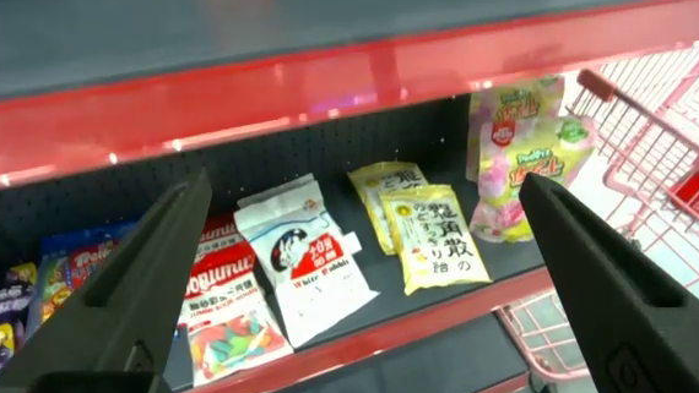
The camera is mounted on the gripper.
Query: How far back from the lens is the point at (372, 336), in mm?
Result: Roughly 553 millimetres.
Query: From the point at (92, 82), how far is the point at (395, 374), in mm?
Result: Roughly 836 millimetres.
Query: How much distance separates the camera from the point at (92, 82), in mm?
Result: Roughly 203 millimetres.
